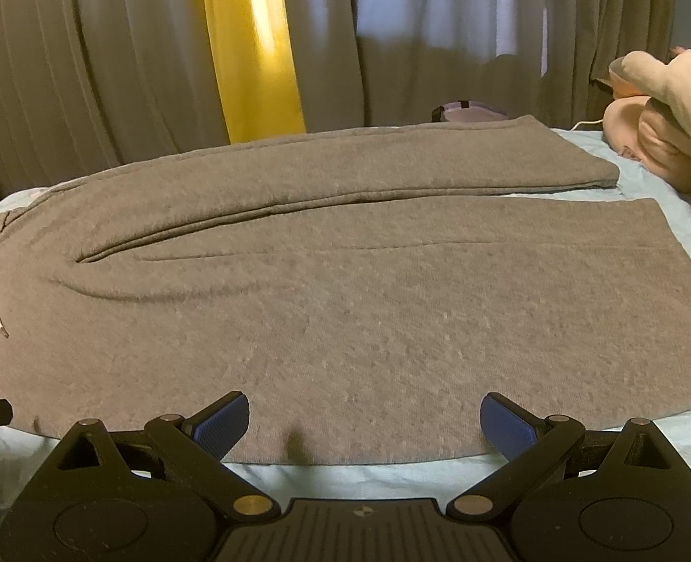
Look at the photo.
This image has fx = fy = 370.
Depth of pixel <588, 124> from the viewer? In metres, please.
The depth of pixel <588, 124> is 1.069 m.
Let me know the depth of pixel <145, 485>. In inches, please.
From the lens, pixel <145, 485> is about 2.1 in away.
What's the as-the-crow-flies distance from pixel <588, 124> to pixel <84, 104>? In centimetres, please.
A string stretched from pixel <588, 124> to pixel <84, 104> would measure 184.4 cm.
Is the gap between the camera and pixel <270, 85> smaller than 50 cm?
no
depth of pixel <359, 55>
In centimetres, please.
The depth of pixel <359, 55> is 107.6 cm.
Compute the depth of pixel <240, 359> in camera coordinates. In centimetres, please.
From where the picture was taken, pixel <240, 359> is about 23.9 cm away.
